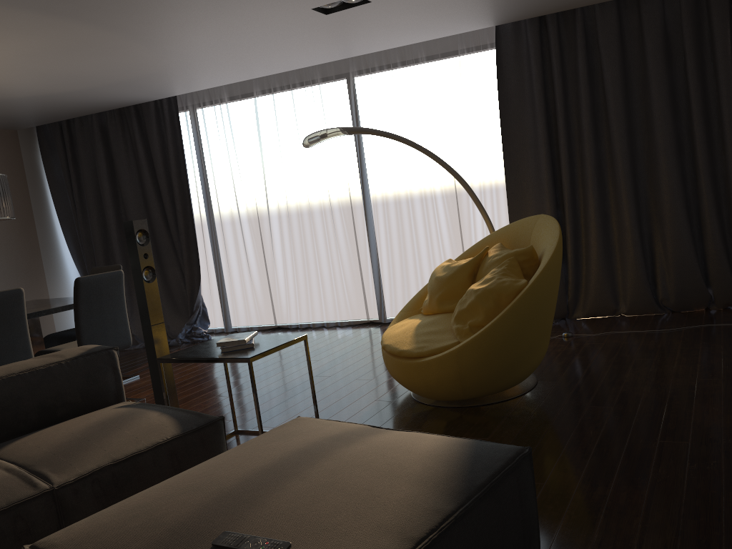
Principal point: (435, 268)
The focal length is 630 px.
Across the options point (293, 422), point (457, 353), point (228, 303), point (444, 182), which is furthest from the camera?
point (228, 303)

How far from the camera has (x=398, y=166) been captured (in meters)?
6.05

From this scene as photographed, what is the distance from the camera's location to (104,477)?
88.1 inches

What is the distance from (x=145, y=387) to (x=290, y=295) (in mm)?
1960

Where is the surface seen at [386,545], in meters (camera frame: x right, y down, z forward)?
(-0.12, 0.65, 1.47)

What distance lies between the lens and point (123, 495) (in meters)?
2.27

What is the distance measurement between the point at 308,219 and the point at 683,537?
510 cm

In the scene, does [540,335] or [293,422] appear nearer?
[293,422]

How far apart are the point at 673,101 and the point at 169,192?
5079 millimetres

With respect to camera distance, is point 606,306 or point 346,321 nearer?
point 606,306

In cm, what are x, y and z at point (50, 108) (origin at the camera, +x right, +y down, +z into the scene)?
(-371, -154, 606)

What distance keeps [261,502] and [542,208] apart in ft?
13.1

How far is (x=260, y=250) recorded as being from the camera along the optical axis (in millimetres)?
6667

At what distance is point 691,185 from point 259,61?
12.1 ft

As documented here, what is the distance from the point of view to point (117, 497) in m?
2.25

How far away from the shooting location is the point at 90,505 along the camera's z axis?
217cm

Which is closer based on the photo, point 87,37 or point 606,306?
point 87,37

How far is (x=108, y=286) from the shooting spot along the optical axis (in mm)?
4300

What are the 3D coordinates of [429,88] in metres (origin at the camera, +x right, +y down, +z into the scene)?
(-0.05, -1.66, 5.82)

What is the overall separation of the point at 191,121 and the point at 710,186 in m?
5.16

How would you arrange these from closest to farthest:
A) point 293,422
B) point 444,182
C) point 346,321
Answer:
point 293,422 → point 444,182 → point 346,321

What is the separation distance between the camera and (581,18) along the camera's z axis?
16.3 ft

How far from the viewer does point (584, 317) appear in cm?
545
